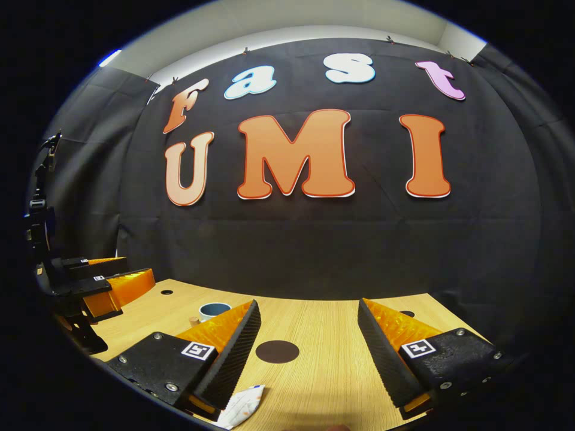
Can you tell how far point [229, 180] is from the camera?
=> About 61.4 cm.
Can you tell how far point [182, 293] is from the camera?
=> About 65.2 cm.
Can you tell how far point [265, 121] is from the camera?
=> About 55.8 cm.
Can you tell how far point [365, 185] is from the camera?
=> About 48.2 cm.
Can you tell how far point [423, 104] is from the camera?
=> About 39.9 cm.
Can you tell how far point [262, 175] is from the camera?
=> About 56.9 cm.
